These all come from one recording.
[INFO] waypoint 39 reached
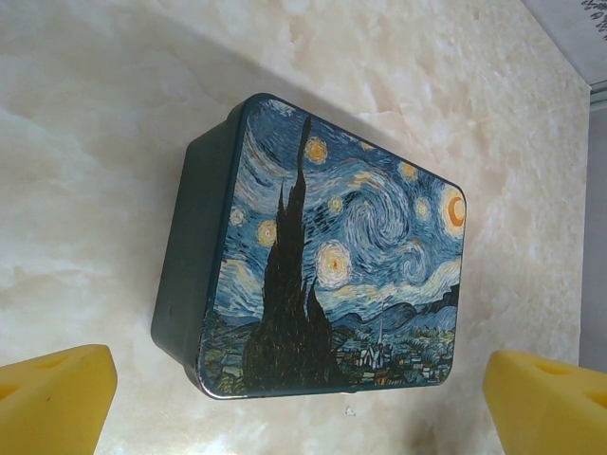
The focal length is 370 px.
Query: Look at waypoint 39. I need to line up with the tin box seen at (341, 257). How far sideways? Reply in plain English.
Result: Probably 0.8 inches to the right.
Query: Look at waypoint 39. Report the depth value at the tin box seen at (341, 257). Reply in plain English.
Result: Estimated at 7.2 inches.
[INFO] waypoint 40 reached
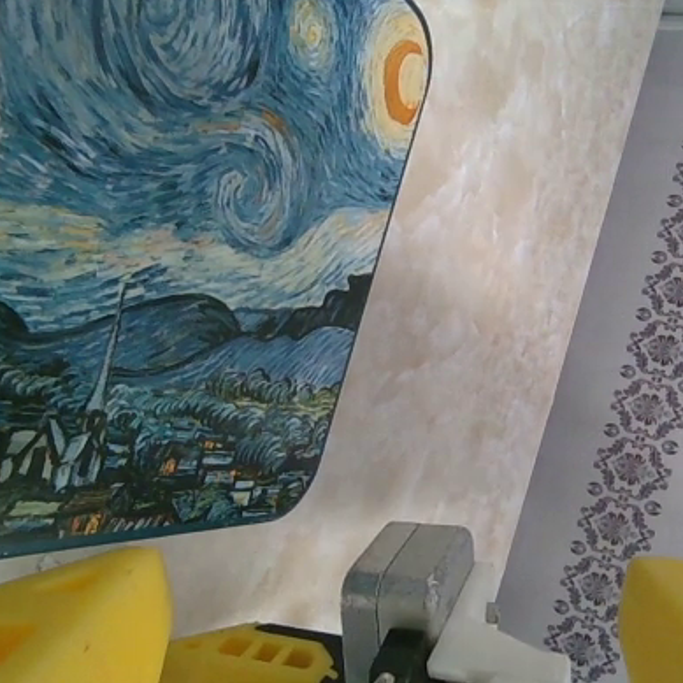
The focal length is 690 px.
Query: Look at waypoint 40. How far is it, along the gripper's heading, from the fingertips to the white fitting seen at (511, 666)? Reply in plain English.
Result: 1.3 inches along the approach axis.
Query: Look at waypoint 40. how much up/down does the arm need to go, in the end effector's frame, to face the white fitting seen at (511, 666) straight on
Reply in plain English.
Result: That's 2.3 inches down, gripper frame.
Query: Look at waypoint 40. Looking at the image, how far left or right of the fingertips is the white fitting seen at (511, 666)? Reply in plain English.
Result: Maybe 1.0 inches to the right.
